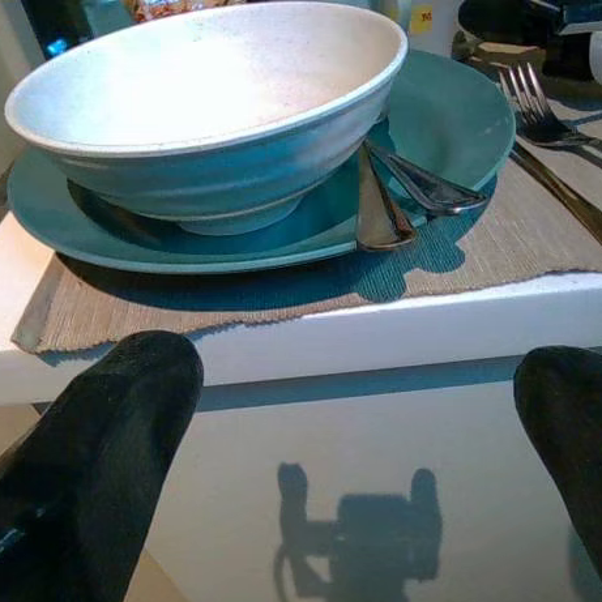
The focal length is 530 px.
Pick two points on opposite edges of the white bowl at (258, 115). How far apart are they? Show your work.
Physical size ~ 11.8 cm
Edges: (40, 147), (385, 98)
Size in the image = sqrt((385 - 40)**2 + (147 - 98)**2) = 348 px
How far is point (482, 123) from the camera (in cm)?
24.4
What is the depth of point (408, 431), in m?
0.284
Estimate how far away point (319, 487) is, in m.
0.326
